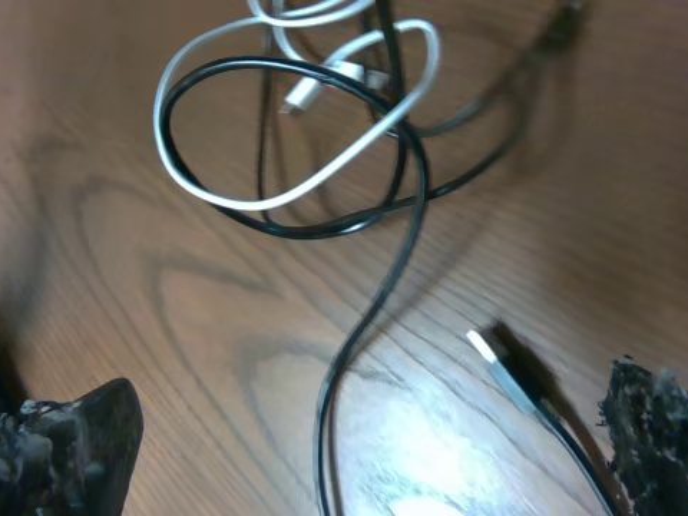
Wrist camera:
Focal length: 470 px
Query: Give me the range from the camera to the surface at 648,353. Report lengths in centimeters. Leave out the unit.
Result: 15.3
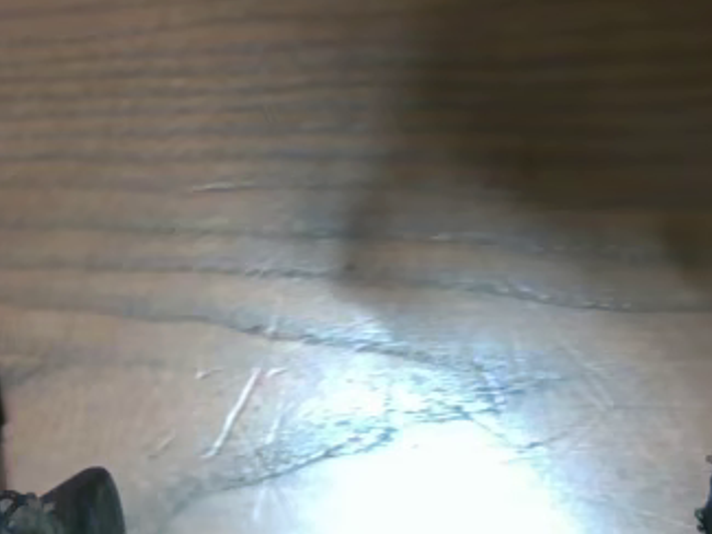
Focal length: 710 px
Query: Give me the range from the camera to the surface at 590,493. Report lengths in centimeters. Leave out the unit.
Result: 14.0
